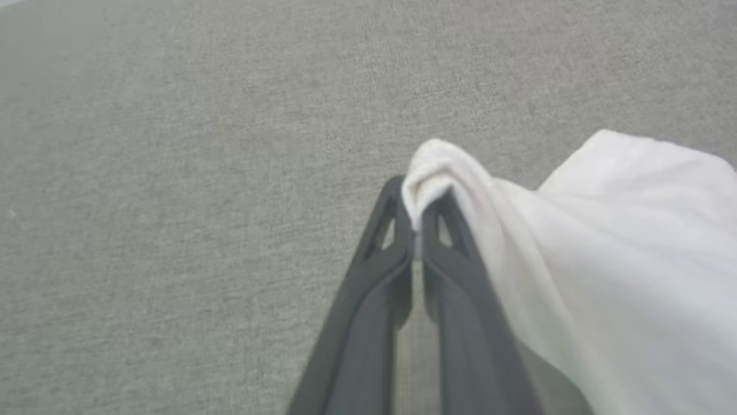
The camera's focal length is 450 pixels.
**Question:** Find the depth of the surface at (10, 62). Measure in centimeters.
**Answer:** Somewhere near 31.9 centimeters.

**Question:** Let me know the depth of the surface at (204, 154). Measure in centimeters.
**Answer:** It's 22.4 centimeters away.

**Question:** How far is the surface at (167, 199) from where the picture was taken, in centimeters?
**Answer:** Its depth is about 21.3 centimeters.

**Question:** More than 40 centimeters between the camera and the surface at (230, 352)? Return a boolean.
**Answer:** False

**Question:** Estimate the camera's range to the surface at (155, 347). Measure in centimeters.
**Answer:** Close to 17.8 centimeters.

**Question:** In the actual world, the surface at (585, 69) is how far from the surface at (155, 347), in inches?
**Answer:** ~8.6 inches

